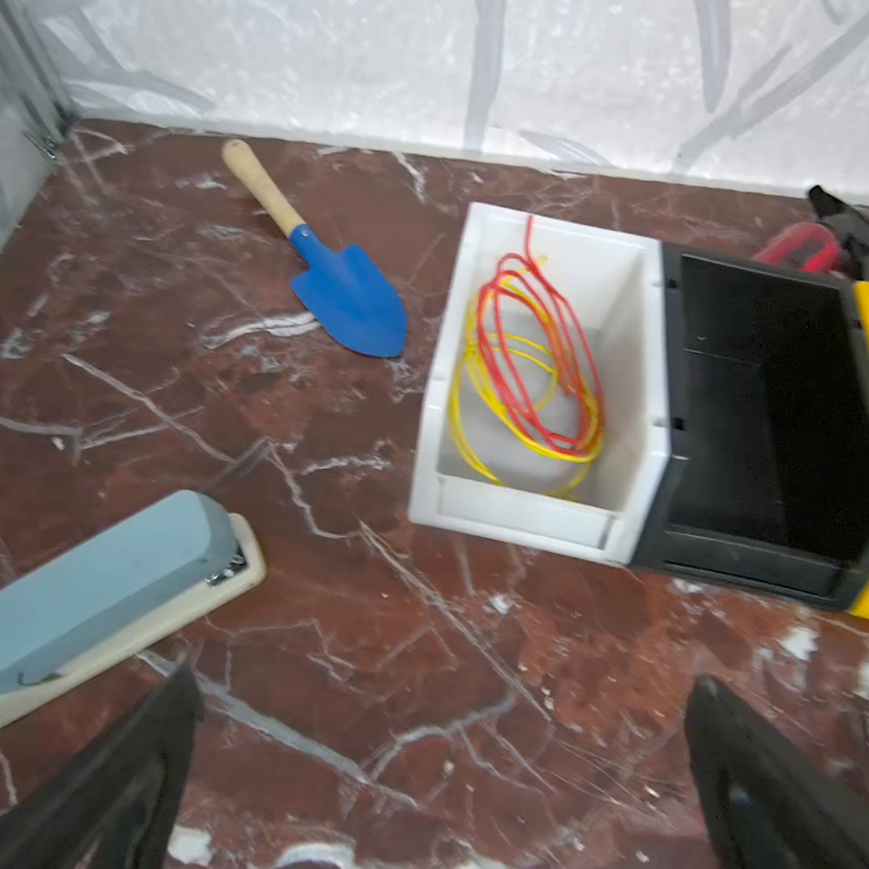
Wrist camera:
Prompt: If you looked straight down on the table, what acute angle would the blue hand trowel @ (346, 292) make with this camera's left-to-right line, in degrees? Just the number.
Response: 49

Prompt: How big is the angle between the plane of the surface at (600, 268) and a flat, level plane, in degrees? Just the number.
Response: 72

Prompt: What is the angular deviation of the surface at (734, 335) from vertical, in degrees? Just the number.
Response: 1

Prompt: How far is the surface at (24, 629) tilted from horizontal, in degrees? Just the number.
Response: 11

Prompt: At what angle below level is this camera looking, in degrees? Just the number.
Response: 63

